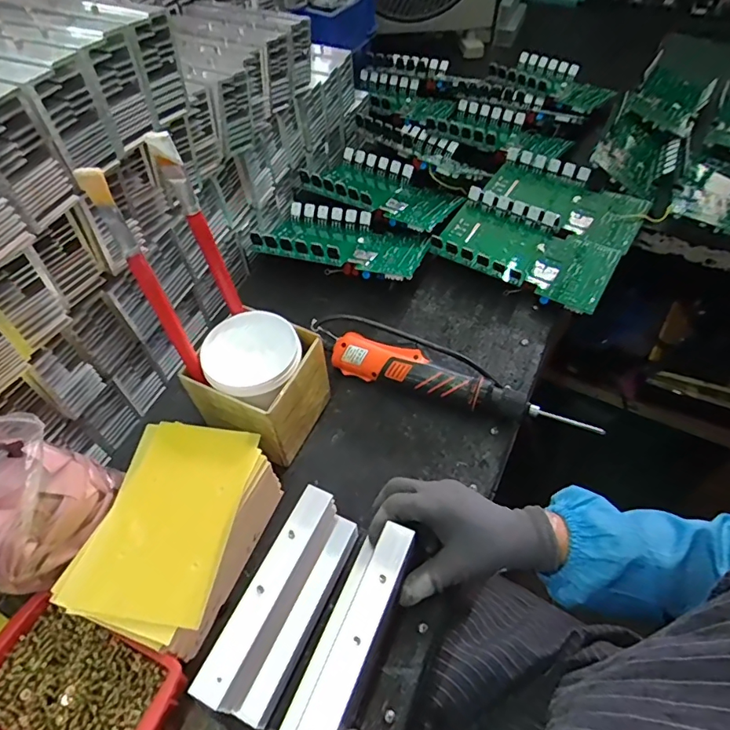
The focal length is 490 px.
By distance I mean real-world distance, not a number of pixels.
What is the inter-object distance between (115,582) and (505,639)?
395 mm

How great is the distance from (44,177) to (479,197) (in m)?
0.545

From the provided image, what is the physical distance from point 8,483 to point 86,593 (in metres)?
0.100

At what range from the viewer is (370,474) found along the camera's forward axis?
0.521 meters

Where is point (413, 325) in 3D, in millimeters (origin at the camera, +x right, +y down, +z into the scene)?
(64, -52, 645)

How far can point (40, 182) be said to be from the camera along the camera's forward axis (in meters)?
0.352

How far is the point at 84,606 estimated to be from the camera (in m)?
0.363

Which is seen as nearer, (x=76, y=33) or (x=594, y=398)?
(x=76, y=33)

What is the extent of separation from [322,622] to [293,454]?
0.166 meters

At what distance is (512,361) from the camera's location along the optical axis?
23.28 inches

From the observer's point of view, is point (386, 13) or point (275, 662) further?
point (386, 13)

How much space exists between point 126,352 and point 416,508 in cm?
33.7

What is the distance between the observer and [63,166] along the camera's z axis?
1.192 feet

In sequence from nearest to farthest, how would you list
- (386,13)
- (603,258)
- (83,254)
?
1. (83,254)
2. (603,258)
3. (386,13)

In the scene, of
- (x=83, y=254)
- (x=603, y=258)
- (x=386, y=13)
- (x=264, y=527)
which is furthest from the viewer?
(x=386, y=13)

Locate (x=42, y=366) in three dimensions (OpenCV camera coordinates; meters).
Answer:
(-0.277, 0.002, 0.420)

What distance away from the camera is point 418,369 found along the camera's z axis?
55.3 cm

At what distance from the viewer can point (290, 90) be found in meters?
0.640

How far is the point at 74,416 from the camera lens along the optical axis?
0.473 m

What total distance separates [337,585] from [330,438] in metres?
0.153

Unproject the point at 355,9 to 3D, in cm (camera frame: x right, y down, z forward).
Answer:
(-1.8, -63.9, 87.8)

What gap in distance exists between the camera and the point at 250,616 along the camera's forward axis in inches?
14.50

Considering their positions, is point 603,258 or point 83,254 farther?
point 603,258
